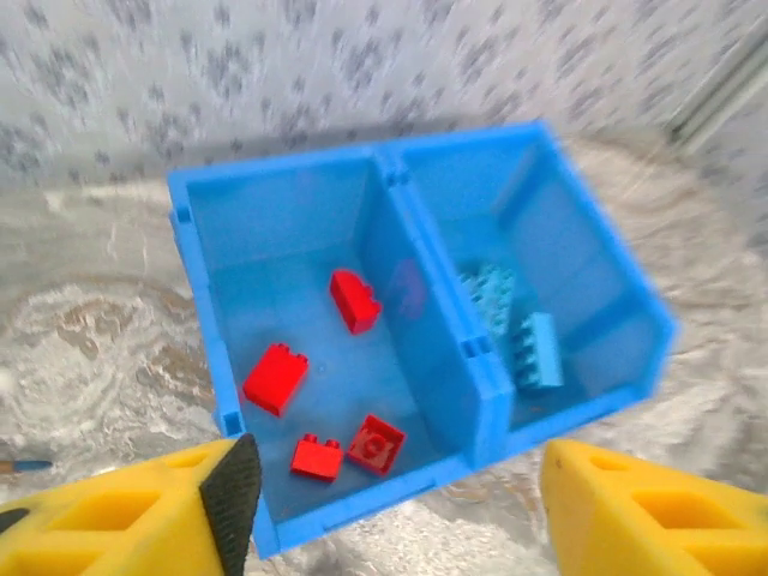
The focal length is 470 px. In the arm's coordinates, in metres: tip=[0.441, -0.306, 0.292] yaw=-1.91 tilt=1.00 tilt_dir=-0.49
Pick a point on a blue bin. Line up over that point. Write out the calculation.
Blue bin: at (412, 213)
Going straight down, the gripper lands at: (317, 533)
Gap right in the image ≈ 0.046 m
Gap up in the image ≈ 0.197 m
Image right, in the arm's axes = (cos(yaw), sin(yaw)) = (cos(-1.91), sin(-1.91)) = (-0.333, -0.943)
Image up, in the arm's axes = (-sin(yaw), cos(yaw)) = (0.943, -0.333)
Move = gap right × image right + gap up × image up = 0.046 × (-0.333, -0.943) + 0.197 × (0.943, -0.333) = (0.170, -0.109) m
New position = tip + move = (0.441, -0.306) + (0.170, -0.109) = (0.611, -0.415) m
Distance to move = √(0.170² + (-0.109)²) = 0.202 m
Lined up before the move (within 0.02 m)? 0.202 ≥ 0.02, so no
